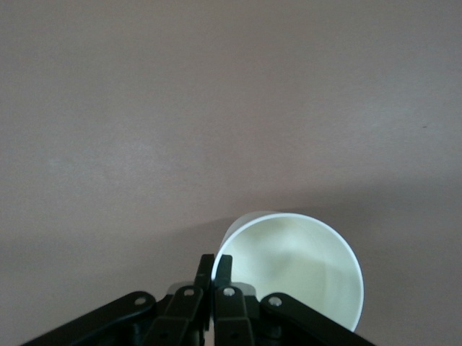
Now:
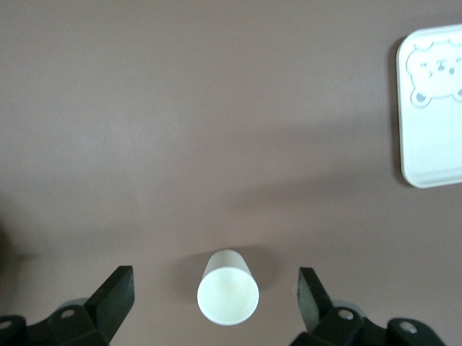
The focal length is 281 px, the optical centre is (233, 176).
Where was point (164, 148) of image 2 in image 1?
[161, 39]
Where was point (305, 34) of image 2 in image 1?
out of view
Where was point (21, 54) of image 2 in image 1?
out of view
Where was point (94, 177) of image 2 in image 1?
[49, 82]
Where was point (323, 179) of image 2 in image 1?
[415, 92]
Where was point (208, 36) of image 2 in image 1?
out of view
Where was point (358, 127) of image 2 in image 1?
out of view
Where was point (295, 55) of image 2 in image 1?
out of view
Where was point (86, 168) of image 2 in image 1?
[39, 67]
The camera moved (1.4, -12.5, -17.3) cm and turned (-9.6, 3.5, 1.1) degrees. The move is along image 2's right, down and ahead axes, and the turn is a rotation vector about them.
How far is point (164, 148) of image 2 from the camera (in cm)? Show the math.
Same point in image 1: (161, 39)
Lens distortion: small
With the camera's turn undone = (161, 39) rotated by (9.6, -3.5, -1.1) degrees = (130, -27)
Parallax in y = -27 - 148 = -175 px
Pixels from centre = -27 - 176 = -203 px
Depth = (focal length × move down - pixels from centre × move ahead) / parallax = (281 × (-12.5) - (-203) × (-17.3)) / (-175) = (-3512.5 - 3511.9) / (-175) = -7024.4 / (-175) = 40.1 cm
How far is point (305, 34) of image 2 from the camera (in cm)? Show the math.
Same point in image 1: out of view, so can't triangulate
Depth ≈ 38.5 cm
